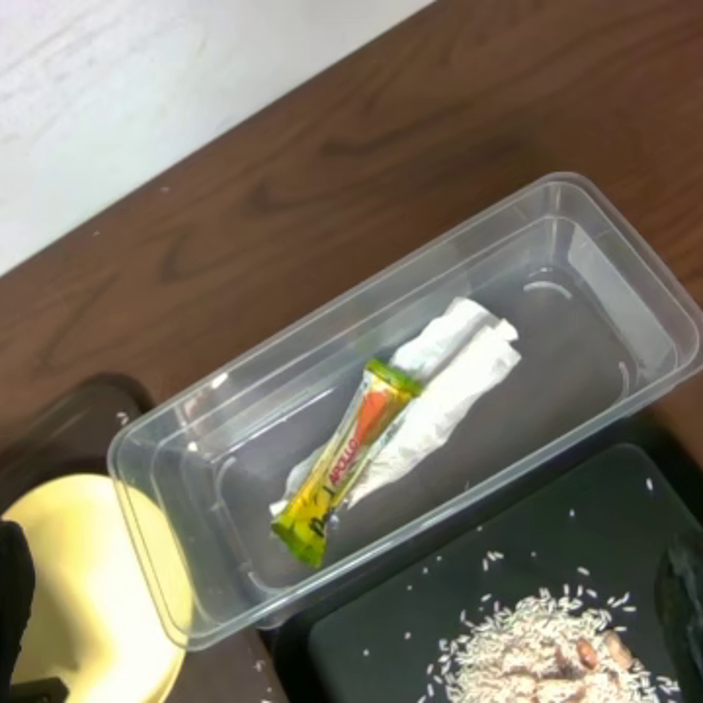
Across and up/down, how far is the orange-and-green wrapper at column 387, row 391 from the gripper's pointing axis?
Right by 3.2 cm, down by 13.1 cm
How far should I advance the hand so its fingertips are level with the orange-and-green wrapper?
30.2 cm
